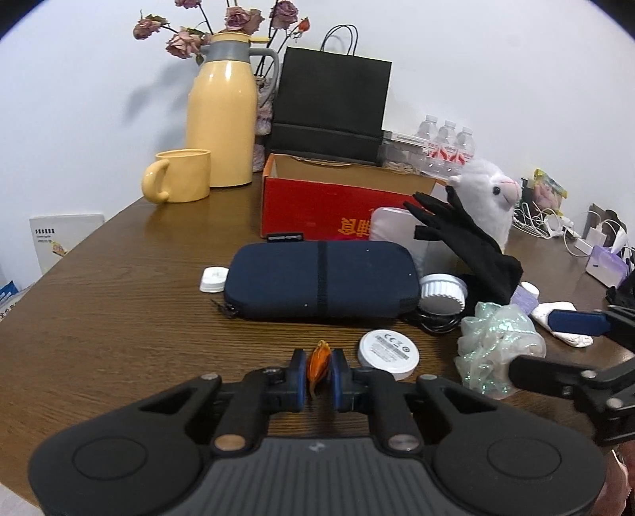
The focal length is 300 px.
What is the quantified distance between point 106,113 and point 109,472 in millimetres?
979

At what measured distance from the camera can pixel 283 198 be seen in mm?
300

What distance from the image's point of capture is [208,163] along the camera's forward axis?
1.401ft

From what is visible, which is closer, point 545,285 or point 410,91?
point 545,285

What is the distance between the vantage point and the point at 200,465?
4.9 centimetres

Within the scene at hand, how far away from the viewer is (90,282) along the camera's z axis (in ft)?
0.696

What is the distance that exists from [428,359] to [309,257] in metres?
0.111

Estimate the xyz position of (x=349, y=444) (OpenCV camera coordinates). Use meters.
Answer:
(0.007, 0.035, 0.059)

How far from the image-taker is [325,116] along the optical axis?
59.8 cm

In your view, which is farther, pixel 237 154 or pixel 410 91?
pixel 410 91

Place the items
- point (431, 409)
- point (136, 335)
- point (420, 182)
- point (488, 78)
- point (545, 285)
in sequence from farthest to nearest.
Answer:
point (488, 78) > point (420, 182) > point (545, 285) > point (136, 335) > point (431, 409)

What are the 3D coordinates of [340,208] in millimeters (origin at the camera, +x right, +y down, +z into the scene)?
(24, -85, 313)

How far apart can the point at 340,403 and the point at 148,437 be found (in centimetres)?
6.5

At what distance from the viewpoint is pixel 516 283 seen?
0.207 metres

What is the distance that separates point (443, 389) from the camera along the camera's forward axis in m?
0.085

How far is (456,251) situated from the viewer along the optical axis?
187 millimetres

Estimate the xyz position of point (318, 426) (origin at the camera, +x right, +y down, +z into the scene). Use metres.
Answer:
(0.000, 0.072, 0.141)

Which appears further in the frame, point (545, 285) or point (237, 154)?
point (237, 154)

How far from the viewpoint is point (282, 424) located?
139 mm

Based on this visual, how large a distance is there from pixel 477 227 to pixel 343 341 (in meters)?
0.139

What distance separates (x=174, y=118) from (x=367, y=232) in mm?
682

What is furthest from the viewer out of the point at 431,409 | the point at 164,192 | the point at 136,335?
the point at 164,192

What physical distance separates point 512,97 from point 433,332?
939mm
